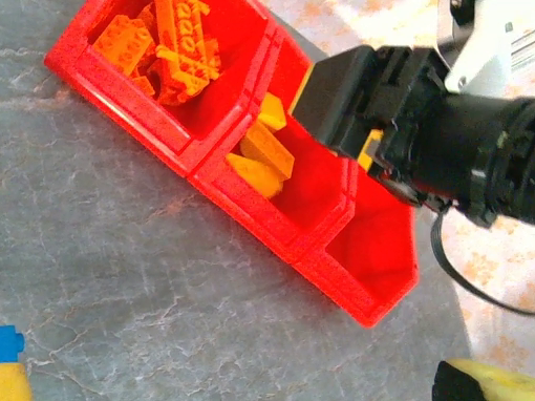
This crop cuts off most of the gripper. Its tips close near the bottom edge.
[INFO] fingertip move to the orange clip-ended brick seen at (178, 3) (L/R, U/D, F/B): Left by 4 centimeters; up by 9 centimeters; forward by 31 centimeters
